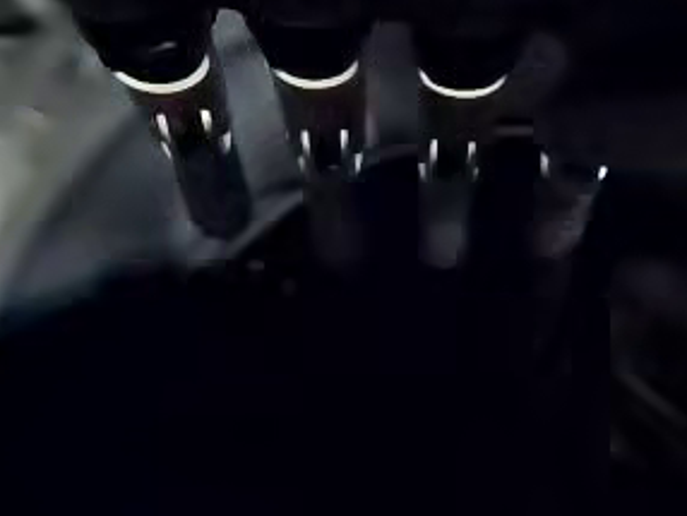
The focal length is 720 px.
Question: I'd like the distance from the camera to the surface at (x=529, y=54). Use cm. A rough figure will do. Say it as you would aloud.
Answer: seven centimetres

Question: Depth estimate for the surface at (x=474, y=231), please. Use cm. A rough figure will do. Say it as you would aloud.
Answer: sixteen centimetres

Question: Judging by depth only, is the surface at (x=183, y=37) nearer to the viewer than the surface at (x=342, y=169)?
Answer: yep

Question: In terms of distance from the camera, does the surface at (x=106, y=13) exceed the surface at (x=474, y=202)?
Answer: nope

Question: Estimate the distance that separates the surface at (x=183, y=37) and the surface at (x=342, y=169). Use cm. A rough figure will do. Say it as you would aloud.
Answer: five centimetres

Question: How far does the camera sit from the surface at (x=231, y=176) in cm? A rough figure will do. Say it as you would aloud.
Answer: sixteen centimetres

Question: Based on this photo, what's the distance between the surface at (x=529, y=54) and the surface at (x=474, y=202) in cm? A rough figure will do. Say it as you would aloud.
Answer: eight centimetres

